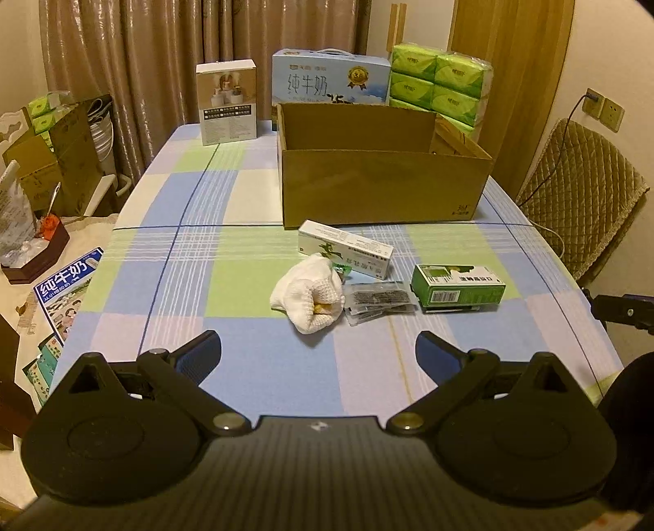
camera range gap the spot at (x=338, y=335) over the spot at (x=158, y=375): 0.255 m
farthest of the spot at (x=544, y=222) and the spot at (x=400, y=240): the spot at (x=544, y=222)
farther item, the spot at (x=410, y=41) vs the spot at (x=190, y=34): the spot at (x=190, y=34)
camera-to-spot at (x=288, y=205) distance: 0.426 m
Distance (the spot at (x=400, y=240), the spot at (x=544, y=222)): 0.765 m
